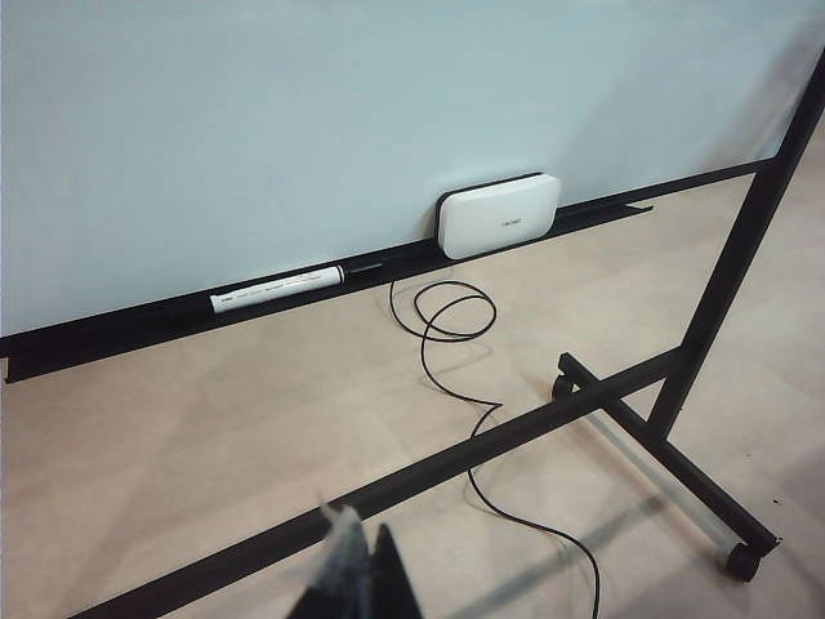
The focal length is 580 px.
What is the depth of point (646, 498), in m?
1.149
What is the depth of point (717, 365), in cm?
148.2
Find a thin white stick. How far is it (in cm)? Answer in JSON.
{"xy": [277, 288], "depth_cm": 47.1}
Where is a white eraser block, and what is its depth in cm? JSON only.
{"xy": [499, 214], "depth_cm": 53.4}
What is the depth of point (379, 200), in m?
0.491
